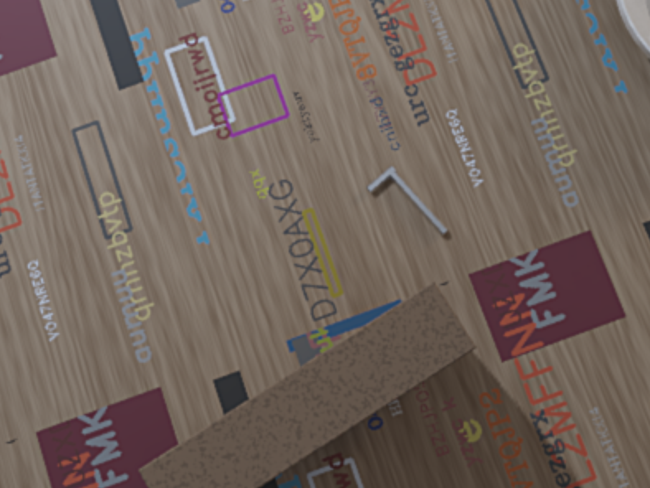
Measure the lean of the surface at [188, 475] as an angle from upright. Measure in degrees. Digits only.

90

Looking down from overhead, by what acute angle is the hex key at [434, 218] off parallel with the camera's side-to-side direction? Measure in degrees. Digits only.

49

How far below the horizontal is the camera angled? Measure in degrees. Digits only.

84

